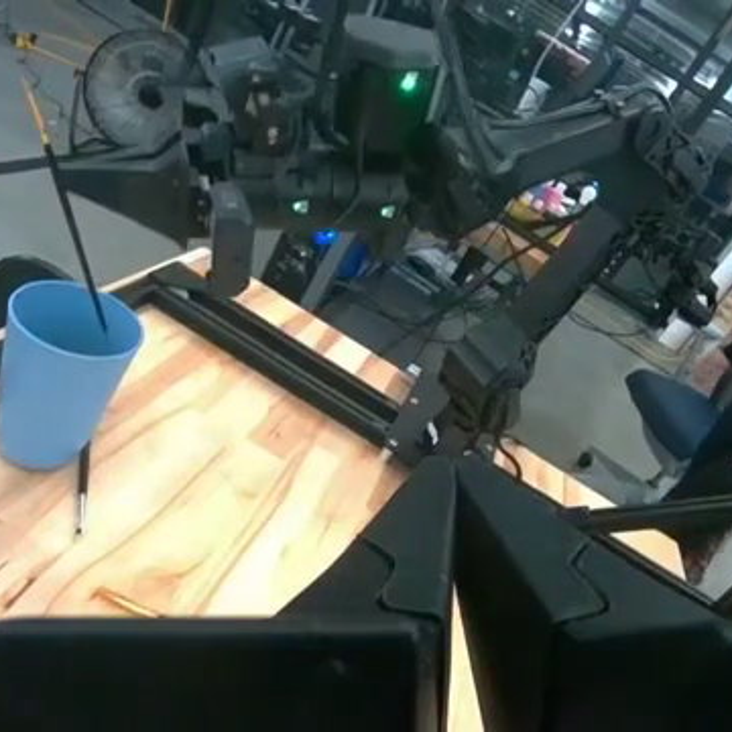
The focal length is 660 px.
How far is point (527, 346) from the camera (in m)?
0.672
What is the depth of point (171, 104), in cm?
293.5
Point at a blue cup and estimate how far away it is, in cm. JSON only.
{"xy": [66, 358], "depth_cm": 41.2}
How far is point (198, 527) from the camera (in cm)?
51.4
